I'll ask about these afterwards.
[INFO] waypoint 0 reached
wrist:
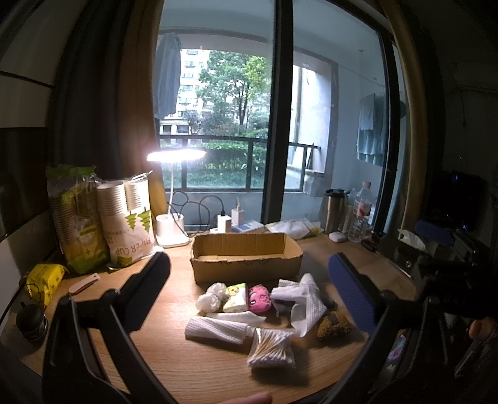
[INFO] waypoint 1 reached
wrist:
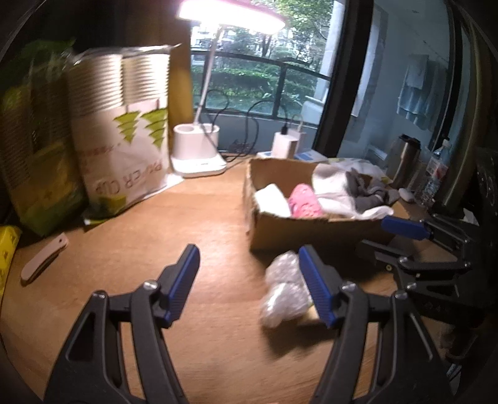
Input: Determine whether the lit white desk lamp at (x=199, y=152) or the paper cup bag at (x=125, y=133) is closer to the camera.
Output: the paper cup bag
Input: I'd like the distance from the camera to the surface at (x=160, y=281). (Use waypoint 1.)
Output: about 7.9 centimeters
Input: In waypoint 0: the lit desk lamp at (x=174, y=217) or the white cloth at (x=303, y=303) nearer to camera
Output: the white cloth
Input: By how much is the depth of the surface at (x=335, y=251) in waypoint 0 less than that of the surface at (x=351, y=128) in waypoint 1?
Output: 137.0 centimeters
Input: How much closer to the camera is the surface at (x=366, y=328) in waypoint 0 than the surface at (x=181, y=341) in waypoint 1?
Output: 6.7 centimeters
